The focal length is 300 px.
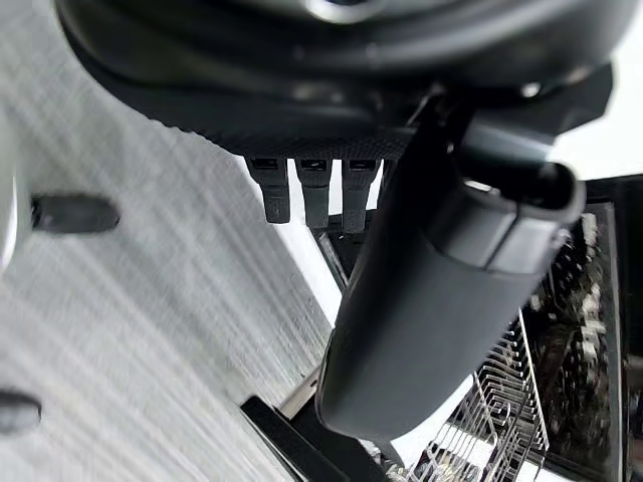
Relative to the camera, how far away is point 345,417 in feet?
0.221

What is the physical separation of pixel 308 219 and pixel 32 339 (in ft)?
1.872

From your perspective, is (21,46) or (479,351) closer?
(479,351)

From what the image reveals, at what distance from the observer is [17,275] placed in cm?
45.8

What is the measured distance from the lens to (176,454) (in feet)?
2.012

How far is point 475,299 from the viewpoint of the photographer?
4.7cm

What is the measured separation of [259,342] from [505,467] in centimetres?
55.0

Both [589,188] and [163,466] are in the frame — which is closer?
[589,188]

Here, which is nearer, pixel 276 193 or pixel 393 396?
pixel 393 396

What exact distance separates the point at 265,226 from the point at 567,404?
66.3 centimetres

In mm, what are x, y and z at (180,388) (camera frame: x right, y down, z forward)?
(-317, 273, 611)

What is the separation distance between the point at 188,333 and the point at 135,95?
0.650 metres

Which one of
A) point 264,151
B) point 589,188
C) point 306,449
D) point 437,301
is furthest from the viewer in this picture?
point 589,188

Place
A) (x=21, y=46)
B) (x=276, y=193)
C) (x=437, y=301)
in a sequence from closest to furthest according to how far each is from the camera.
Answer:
(x=437, y=301) < (x=276, y=193) < (x=21, y=46)

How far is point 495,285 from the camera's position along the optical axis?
0.045 meters

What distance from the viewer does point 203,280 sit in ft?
2.056

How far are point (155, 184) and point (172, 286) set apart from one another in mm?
198

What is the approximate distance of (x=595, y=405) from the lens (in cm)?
43.4

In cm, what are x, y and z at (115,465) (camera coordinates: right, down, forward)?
(-40.9, 39.2, 54.7)

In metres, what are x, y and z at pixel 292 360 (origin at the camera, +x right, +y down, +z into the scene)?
(-0.109, 0.276, 0.775)

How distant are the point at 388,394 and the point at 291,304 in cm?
72.0

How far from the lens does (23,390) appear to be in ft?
1.522

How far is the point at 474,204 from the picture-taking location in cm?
4.0
